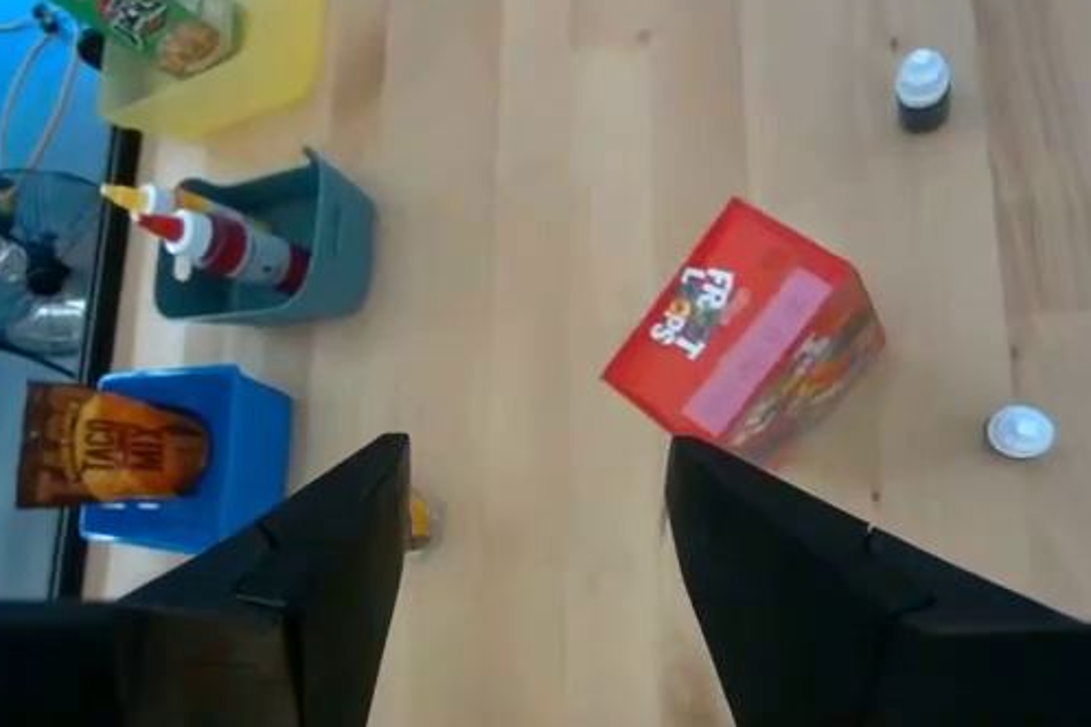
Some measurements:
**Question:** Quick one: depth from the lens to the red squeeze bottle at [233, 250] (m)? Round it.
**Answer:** about 0.43 m

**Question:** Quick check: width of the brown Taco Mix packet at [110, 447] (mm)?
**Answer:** about 68 mm

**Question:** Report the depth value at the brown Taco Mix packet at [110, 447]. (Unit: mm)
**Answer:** about 460 mm

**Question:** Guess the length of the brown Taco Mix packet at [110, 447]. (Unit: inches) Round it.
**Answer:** about 5 in

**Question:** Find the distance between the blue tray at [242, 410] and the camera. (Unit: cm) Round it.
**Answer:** about 42 cm

